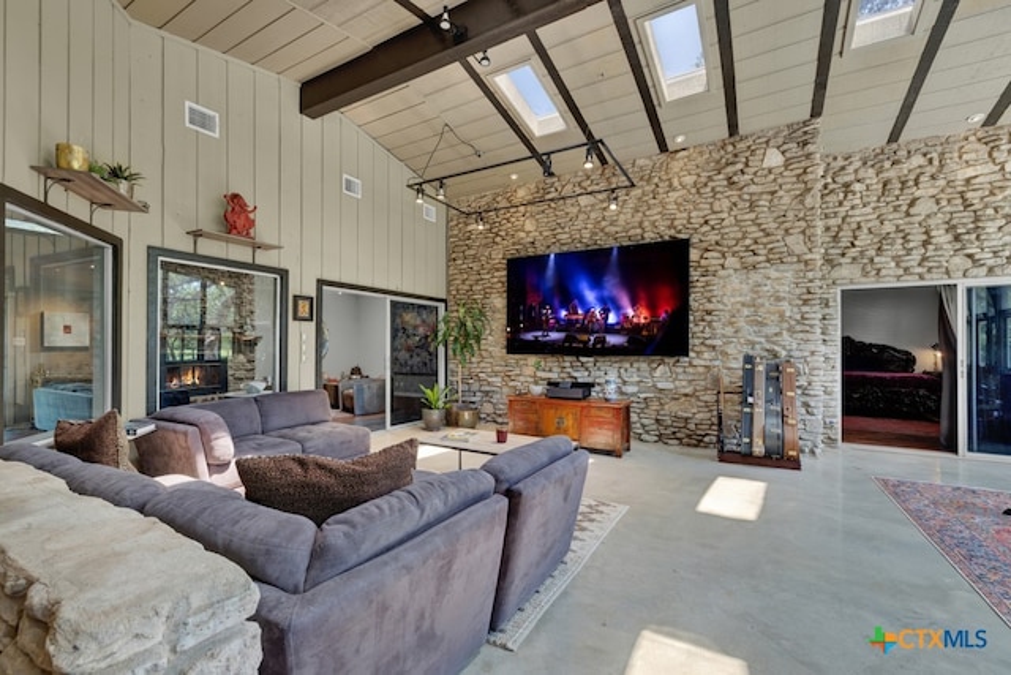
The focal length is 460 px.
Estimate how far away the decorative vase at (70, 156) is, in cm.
280.7
